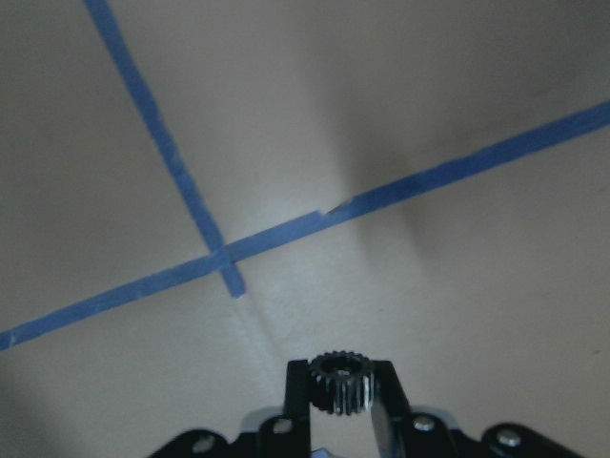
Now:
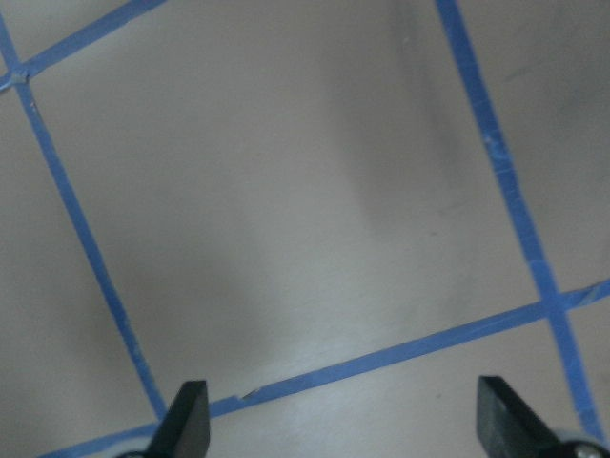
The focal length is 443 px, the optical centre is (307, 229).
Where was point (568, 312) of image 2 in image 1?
out of view
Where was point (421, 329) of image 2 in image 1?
[587, 96]
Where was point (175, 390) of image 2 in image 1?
[232, 210]
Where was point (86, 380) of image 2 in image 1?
[106, 205]
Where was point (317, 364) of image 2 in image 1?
[434, 159]
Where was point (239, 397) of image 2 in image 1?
[324, 212]
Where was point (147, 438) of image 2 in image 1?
[194, 278]
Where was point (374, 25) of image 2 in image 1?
out of view
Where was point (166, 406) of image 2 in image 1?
[221, 232]
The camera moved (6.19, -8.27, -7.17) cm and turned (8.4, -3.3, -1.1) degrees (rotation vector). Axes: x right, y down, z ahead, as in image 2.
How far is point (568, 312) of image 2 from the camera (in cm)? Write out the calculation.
In image 1: out of view, so can't triangulate
Estimated depth ≈ 23.7 cm
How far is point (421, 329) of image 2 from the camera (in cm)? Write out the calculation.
In image 1: (587, 96)
Lens distortion: small
Without the rotation = (587, 96) rotated by (-8.4, 3.3, 1.1) degrees = (616, 166)
Shift in x = 616 - 421 = 195 px
Pixels from centre = 616 - 307 = 309 px
Depth = (focal length × move right - pixels from centre × move ahead) / shift = (443 × 6.19 - 309 × (-7.17)) / 195 = (2742.17 - (-2215.53)) / 195 = 4957.7 / 195 = 25.4 cm
